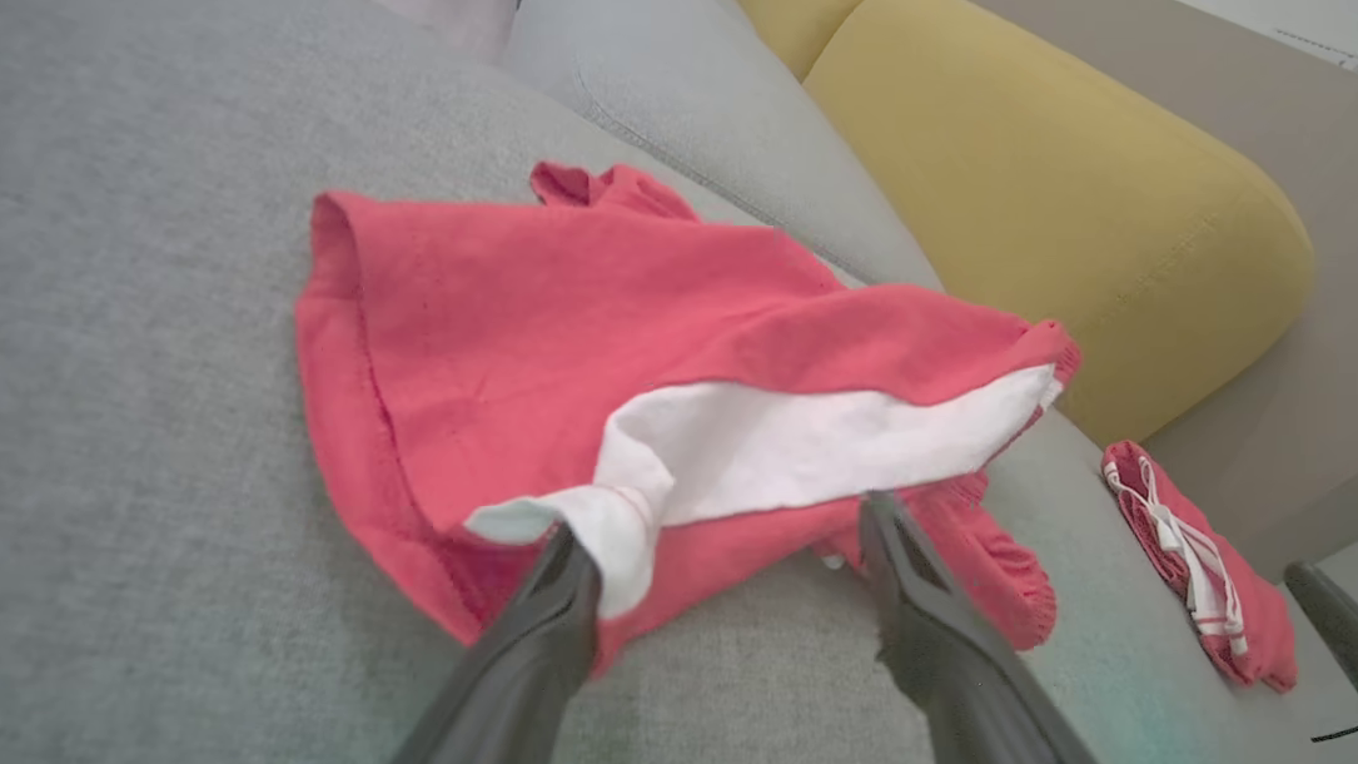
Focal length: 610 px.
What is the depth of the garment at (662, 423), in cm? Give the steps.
True size ≈ 19.2 cm
Endpoints: (303, 390), (997, 454)
Size in the image = √((997 − 303)² + (454 − 390)²) = 697 px
Depth = focal length × true size ÷ size in the image = 610 × 19.2 ÷ 697 = 16.8 cm
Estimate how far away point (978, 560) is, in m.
0.188
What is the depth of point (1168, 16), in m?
1.021
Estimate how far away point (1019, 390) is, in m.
0.224
